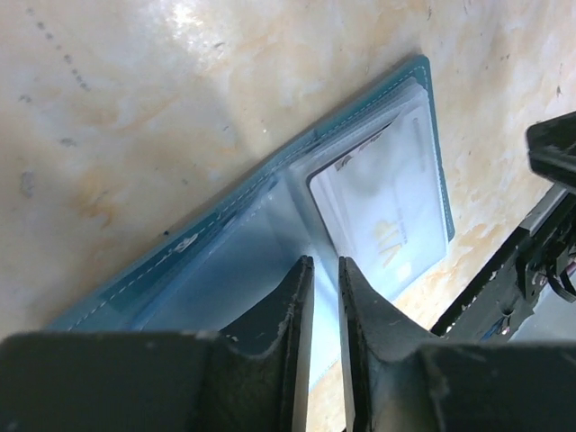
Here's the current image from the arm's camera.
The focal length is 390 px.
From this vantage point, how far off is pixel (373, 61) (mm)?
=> 139 mm
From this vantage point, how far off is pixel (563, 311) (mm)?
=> 443 mm
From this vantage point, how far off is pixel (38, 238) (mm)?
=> 102 mm
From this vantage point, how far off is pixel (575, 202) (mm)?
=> 300 mm
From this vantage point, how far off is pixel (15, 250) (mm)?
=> 100 mm
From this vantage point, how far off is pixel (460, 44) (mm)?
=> 161 mm
